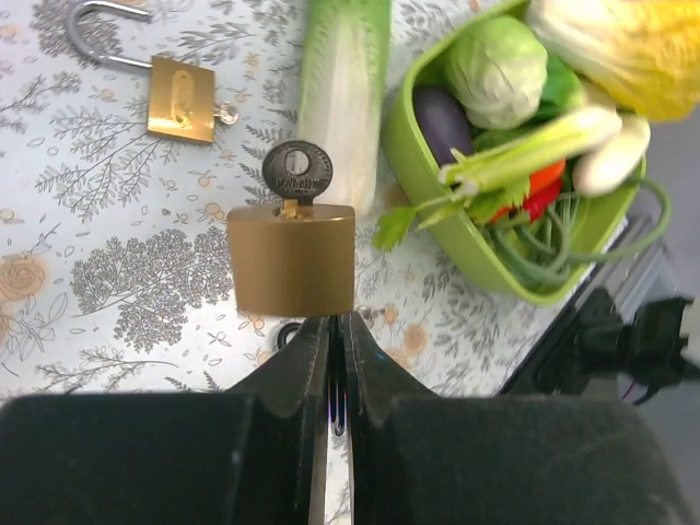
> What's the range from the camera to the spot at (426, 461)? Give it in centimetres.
~4.0 centimetres
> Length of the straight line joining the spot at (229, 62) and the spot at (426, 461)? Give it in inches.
~16.2 inches
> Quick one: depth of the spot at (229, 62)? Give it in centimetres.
~38.3 centimetres
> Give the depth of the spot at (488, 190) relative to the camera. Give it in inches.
~13.9 inches
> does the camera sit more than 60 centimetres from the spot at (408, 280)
no
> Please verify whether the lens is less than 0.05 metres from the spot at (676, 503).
yes
